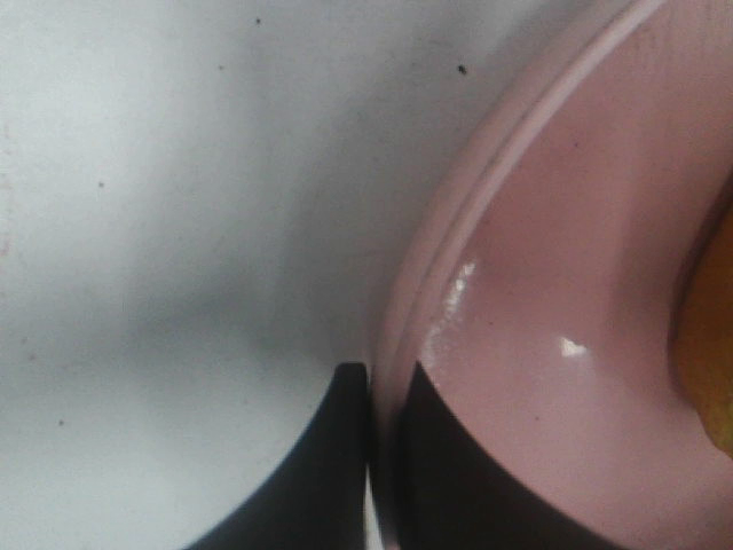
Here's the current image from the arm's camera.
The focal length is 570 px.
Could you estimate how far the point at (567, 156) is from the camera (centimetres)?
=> approx. 12.0 centimetres
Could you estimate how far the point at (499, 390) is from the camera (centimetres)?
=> approx. 13.3 centimetres
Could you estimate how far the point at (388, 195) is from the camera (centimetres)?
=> approx. 12.5 centimetres
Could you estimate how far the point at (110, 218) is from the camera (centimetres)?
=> approx. 10.8 centimetres
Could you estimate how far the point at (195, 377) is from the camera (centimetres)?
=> approx. 12.4 centimetres
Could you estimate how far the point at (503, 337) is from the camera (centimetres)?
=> approx. 12.9 centimetres
